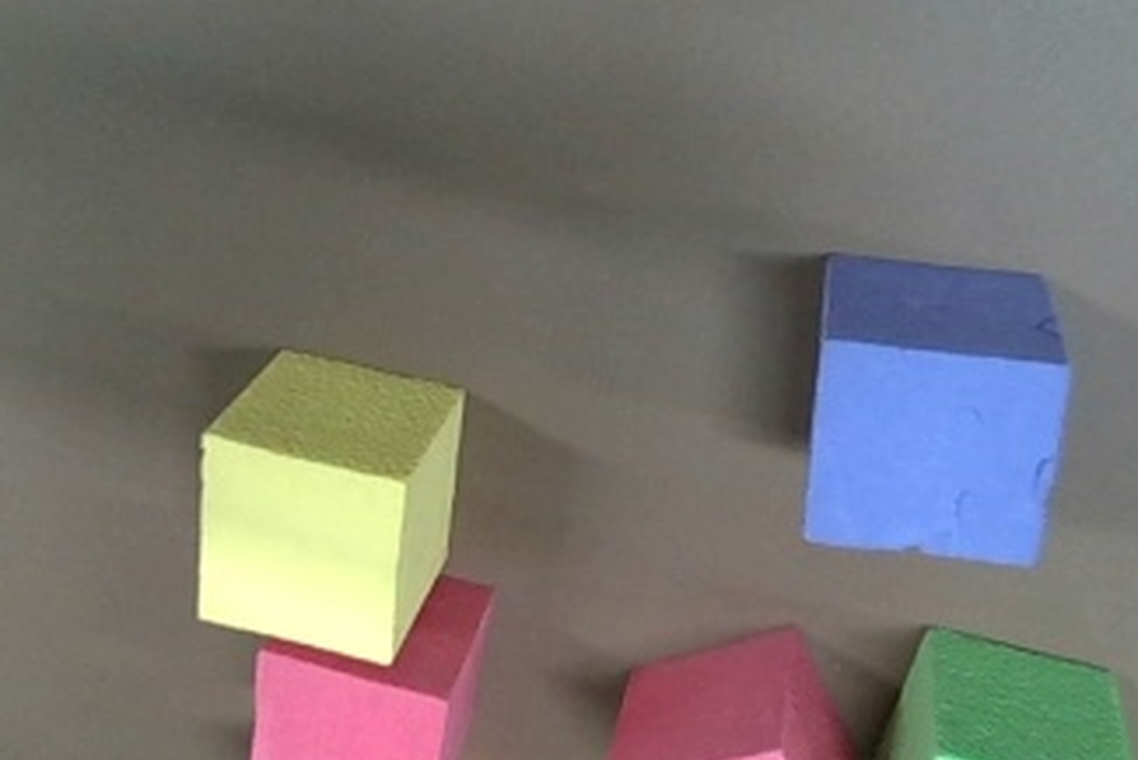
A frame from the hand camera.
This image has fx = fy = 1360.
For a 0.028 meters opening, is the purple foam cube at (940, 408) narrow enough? no
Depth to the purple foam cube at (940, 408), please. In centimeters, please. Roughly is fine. 33 centimeters
